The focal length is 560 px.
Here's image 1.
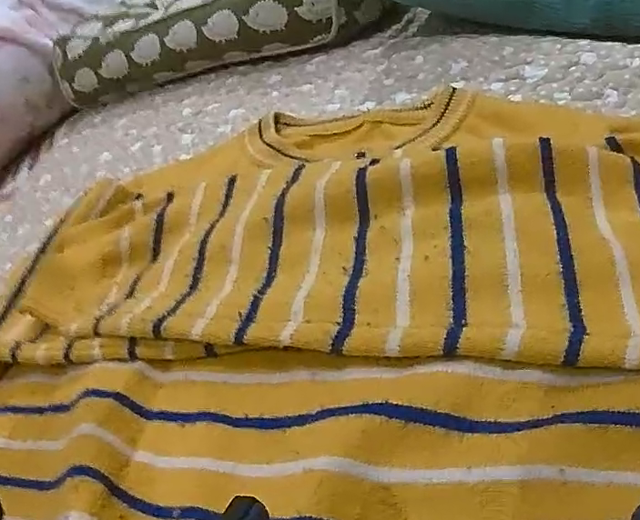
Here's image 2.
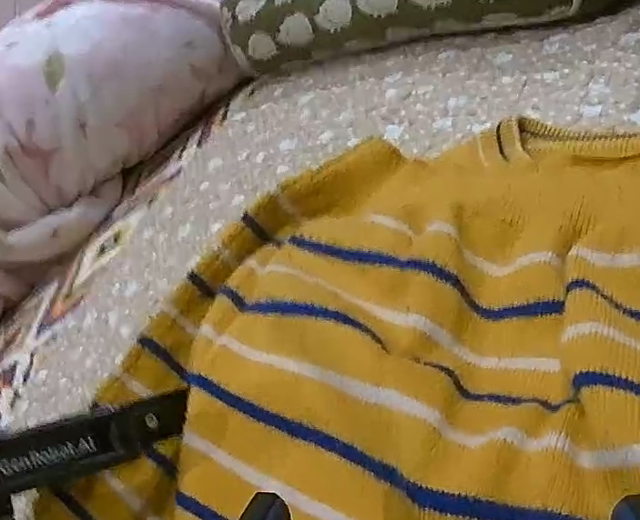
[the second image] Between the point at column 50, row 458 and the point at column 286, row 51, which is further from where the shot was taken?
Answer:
the point at column 286, row 51
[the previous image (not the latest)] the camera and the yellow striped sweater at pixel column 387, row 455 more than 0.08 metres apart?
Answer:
yes
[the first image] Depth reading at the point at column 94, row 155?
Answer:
0.529 metres
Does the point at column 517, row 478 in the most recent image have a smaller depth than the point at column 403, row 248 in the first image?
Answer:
yes
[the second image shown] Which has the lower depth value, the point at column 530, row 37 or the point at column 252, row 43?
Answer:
the point at column 530, row 37
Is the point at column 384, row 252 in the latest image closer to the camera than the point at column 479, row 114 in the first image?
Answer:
yes
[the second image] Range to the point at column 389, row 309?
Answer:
0.190 metres
